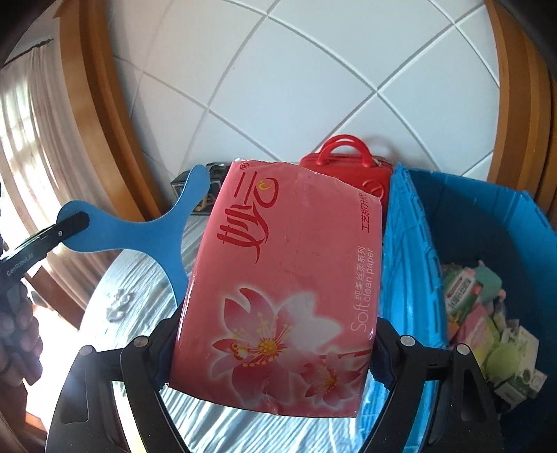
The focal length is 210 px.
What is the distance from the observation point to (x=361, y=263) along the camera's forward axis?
0.093 m

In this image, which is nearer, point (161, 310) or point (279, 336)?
point (279, 336)

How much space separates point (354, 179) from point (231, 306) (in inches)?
21.09

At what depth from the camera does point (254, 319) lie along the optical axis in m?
0.079

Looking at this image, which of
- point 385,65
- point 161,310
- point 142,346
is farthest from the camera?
point 161,310

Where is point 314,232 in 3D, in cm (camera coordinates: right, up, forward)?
(1.7, 0.1, 9.6)

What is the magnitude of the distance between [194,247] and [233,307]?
0.722 metres

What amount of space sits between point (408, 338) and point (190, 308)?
0.093m

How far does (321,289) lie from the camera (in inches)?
3.42

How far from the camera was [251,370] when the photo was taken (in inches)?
2.79

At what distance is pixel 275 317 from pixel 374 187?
1.749 ft

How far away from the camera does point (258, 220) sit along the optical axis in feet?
0.312

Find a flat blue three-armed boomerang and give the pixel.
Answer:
(157,230)

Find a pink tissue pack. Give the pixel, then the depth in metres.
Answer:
(285, 279), 0.087 metres

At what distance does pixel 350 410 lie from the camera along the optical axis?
0.217 feet

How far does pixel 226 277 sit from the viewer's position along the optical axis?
0.276ft

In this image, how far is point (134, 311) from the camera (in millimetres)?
555

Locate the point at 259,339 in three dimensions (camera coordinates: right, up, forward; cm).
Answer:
(-0.7, -4.0, 7.6)

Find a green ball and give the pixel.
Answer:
(505,362)
